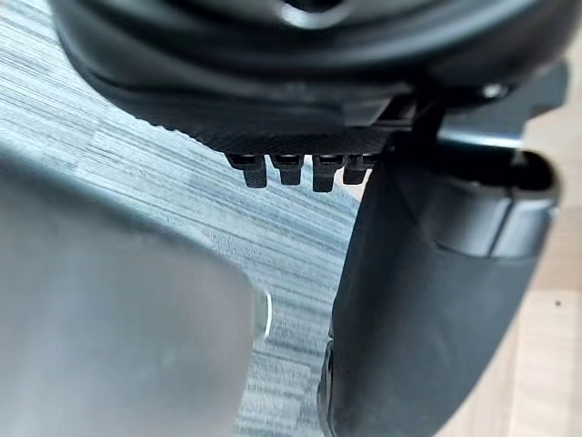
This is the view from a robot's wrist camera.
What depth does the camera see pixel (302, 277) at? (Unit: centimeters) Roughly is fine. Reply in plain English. The range from the camera to pixel (302, 277) is 54 centimeters.
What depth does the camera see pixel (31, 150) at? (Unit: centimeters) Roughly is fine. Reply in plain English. The range from the camera to pixel (31, 150) is 40 centimeters.
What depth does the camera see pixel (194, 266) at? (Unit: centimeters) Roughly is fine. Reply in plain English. The range from the camera to pixel (194, 266) is 9 centimeters.
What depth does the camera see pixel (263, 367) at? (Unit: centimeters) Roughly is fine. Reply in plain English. The range from the camera to pixel (263, 367) is 49 centimeters.
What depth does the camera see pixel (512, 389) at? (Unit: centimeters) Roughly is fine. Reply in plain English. The range from the camera to pixel (512, 389) is 61 centimeters.
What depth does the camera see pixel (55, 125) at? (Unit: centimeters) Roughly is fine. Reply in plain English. The range from the camera to pixel (55, 125) is 42 centimeters.
